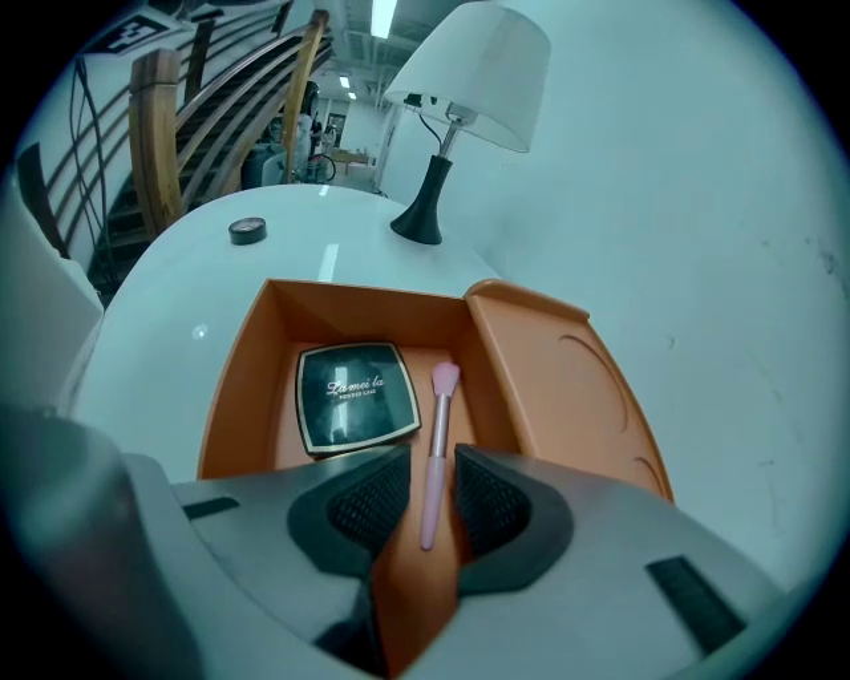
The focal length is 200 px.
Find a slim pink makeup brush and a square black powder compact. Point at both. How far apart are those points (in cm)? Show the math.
Slim pink makeup brush: at (434, 452), depth ≈ 11.3 cm
Square black powder compact: at (355, 395), depth ≈ 11.1 cm
Offset across the image ≈ 5.8 cm
Depth offset = 11.3 - 11.1 = 0.2 cm
Straight-line distance = √(offset across the image² + depth offset²) = √(5.8² + 0.2²) = 5.8 cm
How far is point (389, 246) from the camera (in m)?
0.272
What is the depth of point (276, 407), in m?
0.101
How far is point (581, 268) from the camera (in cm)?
22.2
